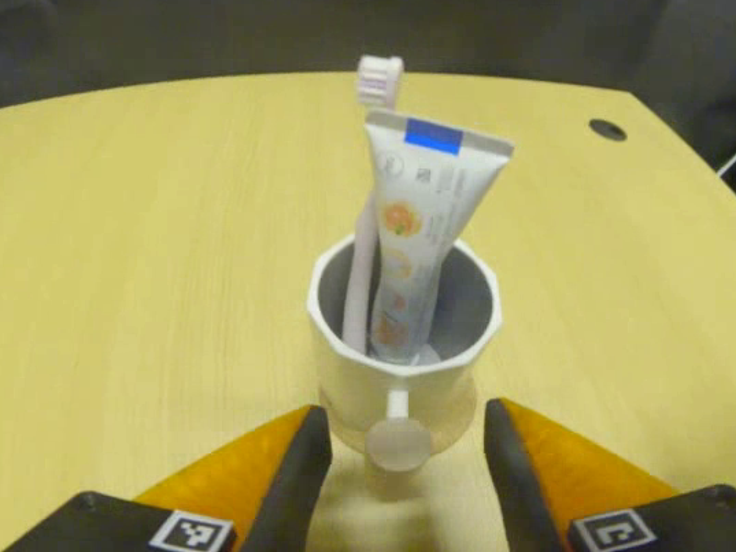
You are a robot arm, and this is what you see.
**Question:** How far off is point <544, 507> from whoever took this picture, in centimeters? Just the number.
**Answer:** 8.5

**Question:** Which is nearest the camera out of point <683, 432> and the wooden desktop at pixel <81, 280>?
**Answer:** point <683, 432>

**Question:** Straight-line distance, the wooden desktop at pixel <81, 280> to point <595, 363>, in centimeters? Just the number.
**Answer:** 42.1

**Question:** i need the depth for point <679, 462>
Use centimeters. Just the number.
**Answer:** 23.4

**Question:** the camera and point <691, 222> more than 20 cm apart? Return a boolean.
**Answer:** True

